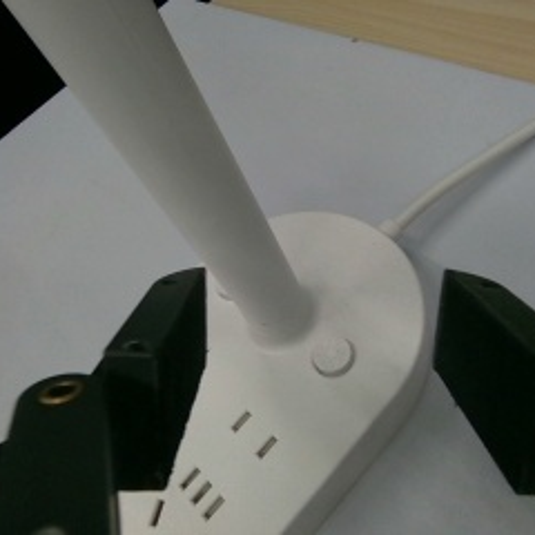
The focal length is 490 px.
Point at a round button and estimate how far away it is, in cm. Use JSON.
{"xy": [333, 357], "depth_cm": 16.3}
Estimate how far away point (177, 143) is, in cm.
10.2
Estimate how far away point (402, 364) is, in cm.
15.7
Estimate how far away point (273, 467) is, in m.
0.152
